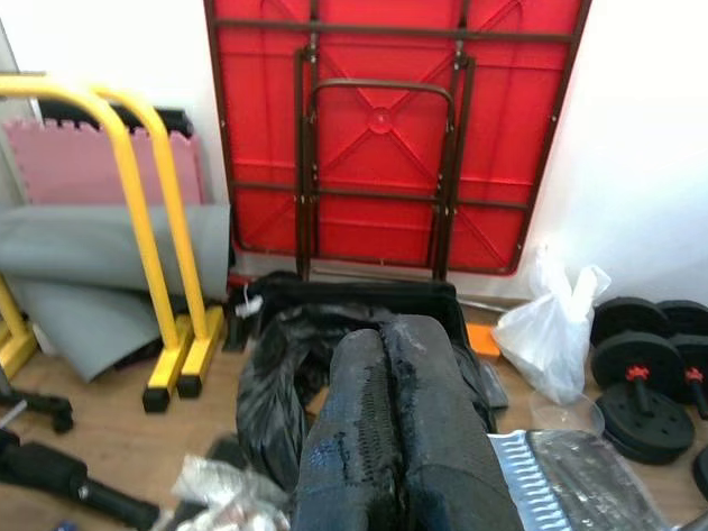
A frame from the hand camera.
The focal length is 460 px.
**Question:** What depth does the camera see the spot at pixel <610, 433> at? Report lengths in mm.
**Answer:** roughly 1076mm

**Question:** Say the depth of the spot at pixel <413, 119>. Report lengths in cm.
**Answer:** roughly 114.5cm

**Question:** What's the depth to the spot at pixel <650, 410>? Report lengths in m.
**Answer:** roughly 1.077m

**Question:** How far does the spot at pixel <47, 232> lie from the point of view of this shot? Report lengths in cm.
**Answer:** roughly 111.3cm

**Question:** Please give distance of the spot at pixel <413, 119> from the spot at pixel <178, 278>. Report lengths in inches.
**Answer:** roughly 28.9in

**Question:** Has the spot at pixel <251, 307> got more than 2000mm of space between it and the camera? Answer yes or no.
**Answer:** no

